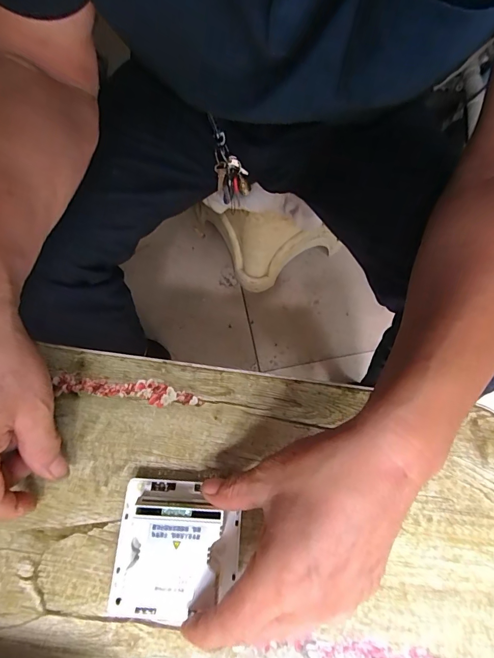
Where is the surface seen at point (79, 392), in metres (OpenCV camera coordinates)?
(-0.142, 0.054, 0.318)

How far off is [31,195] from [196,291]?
2.021 feet

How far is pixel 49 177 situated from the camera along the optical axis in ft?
0.952

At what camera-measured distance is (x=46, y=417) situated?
0.834 ft

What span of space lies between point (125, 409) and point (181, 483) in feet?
0.258

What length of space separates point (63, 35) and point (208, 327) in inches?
23.97

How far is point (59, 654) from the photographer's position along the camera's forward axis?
256 mm

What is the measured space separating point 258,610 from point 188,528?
0.251ft

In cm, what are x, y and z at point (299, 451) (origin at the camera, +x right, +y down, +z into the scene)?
(3.0, 7.0, 21.3)

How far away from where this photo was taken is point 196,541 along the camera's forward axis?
0.813 ft

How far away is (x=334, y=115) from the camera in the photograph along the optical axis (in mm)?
336

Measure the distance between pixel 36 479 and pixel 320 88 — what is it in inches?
15.00

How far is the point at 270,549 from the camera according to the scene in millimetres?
192

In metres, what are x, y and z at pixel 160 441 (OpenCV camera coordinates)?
(-0.071, 0.092, 0.306)

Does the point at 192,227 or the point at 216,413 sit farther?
the point at 192,227

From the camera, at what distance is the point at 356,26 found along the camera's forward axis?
0.242 m

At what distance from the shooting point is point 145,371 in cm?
32.6

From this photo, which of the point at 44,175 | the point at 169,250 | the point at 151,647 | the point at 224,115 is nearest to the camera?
the point at 151,647

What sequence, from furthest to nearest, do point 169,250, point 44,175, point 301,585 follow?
point 169,250 > point 44,175 > point 301,585

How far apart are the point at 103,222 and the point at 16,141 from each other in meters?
0.107

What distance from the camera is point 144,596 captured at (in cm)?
23.9

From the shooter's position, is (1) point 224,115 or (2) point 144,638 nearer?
(2) point 144,638

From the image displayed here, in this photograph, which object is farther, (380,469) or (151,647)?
(151,647)
